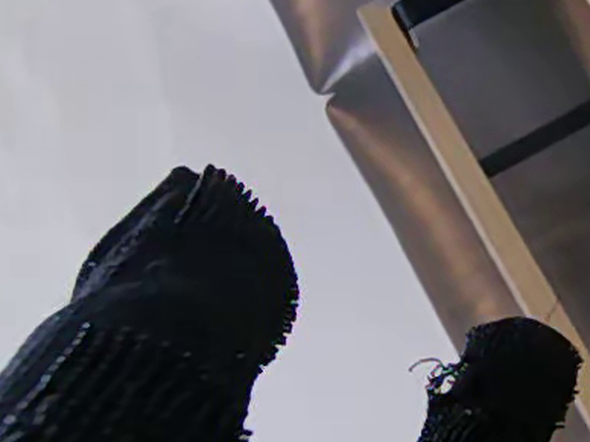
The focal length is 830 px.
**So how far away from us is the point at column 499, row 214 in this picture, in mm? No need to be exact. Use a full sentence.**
The camera is 329 millimeters from the point at column 499, row 214.

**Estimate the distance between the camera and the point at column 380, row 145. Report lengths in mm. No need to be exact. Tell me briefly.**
About 643 millimeters.

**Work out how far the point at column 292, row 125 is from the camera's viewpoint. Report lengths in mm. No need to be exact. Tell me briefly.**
Depth: 665 millimeters.

